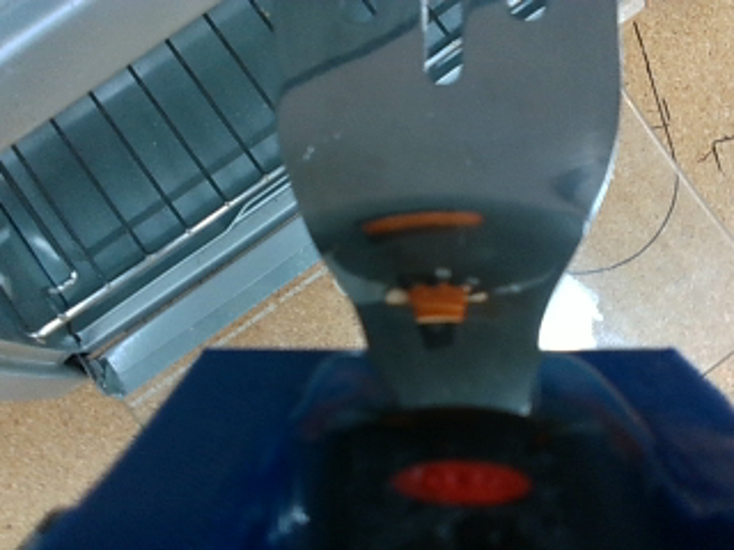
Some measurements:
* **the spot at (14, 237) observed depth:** 273 mm
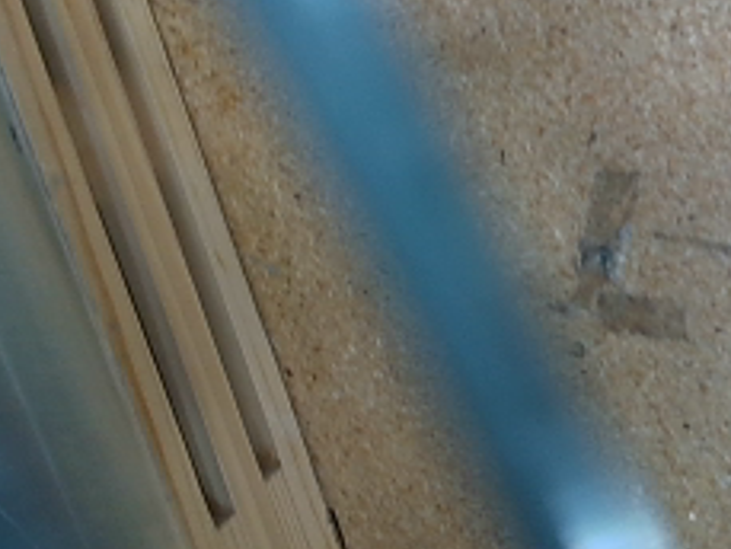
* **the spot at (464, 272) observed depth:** 271 mm
